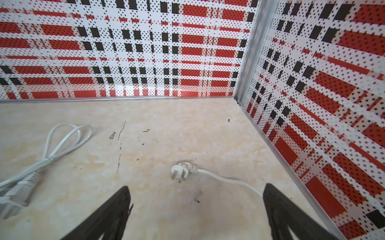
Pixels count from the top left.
How far is the white plug at x=180, y=171 displaced sideways from the gripper fingers?
[1] 1.0 inches right
[2] 1.0 inches left

2

